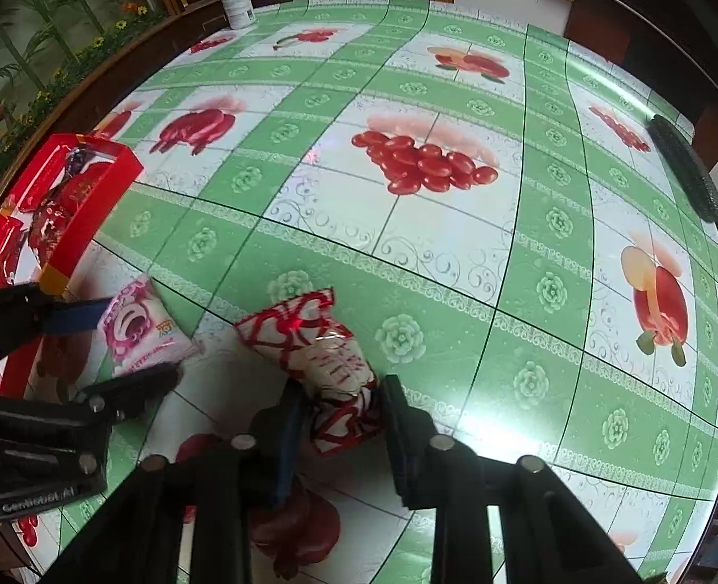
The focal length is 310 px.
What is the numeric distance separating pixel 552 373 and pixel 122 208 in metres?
0.307

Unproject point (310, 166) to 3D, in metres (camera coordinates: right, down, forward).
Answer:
(-0.030, -0.078, 0.178)

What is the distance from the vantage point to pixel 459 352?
13.2 centimetres

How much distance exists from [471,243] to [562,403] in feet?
0.312

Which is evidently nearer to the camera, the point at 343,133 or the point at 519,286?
the point at 519,286

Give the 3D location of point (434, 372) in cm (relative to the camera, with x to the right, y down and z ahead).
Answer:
(3.4, 3.5, 12.9)

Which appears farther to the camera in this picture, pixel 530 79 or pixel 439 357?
pixel 530 79

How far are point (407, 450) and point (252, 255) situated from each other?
12.5 centimetres

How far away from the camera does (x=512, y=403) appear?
0.399 ft

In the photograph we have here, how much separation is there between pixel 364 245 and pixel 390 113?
0.118 meters

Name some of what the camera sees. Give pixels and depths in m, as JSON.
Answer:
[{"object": "red-and-white wrapped snack", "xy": [325, 355], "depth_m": 0.108}]

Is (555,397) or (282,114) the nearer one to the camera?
(555,397)

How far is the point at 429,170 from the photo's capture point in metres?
0.172

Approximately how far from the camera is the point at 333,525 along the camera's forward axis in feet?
0.345

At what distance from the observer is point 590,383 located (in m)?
0.120

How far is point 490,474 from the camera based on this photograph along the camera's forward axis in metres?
0.064

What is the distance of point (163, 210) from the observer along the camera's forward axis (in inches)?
6.93

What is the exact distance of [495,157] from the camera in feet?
0.580
